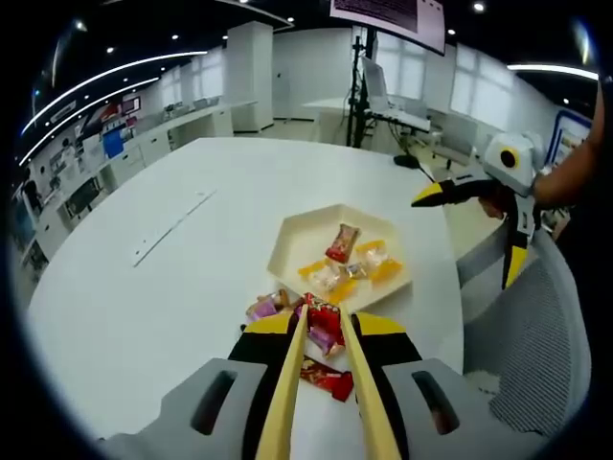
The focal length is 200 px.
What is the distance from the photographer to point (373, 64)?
67.7 cm

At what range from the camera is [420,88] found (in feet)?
10.24

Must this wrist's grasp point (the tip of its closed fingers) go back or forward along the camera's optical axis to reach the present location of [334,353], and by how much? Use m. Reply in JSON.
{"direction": "forward", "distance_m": 0.079}

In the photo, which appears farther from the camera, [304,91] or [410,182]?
[304,91]

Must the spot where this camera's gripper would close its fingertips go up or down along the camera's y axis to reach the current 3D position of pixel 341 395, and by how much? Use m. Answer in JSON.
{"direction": "down", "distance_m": 0.129}

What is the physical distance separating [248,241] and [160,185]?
48.5cm

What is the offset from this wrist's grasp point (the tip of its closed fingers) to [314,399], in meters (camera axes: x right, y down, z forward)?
(-0.005, 0.138, 0.038)

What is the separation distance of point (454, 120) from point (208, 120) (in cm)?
340.9

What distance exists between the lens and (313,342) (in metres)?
0.22

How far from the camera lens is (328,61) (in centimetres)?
326.6

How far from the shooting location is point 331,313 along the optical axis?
12.7 centimetres

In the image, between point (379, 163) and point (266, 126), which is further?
point (266, 126)

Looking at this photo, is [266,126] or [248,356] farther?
[266,126]

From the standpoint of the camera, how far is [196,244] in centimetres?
33.2

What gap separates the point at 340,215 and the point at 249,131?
4160 millimetres

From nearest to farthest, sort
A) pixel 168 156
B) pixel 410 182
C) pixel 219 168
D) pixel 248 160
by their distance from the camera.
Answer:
pixel 410 182 → pixel 219 168 → pixel 248 160 → pixel 168 156

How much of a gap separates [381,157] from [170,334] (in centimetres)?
76.9

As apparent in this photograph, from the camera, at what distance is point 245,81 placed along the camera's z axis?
307.3 cm

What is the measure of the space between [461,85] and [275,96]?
4.27 meters

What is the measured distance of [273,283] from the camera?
28.2 cm

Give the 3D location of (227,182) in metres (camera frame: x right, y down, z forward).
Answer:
(-0.263, -0.124, 0.513)

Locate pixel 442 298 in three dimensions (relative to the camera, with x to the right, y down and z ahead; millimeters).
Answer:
(187, 111, 260)

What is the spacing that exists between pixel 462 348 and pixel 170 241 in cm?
54.6

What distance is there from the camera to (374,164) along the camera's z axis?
0.63 metres

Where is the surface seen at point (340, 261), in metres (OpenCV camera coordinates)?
(0.029, 0.052, 0.308)

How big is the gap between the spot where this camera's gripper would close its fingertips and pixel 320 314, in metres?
0.008

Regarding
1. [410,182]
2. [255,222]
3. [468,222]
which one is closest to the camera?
[255,222]
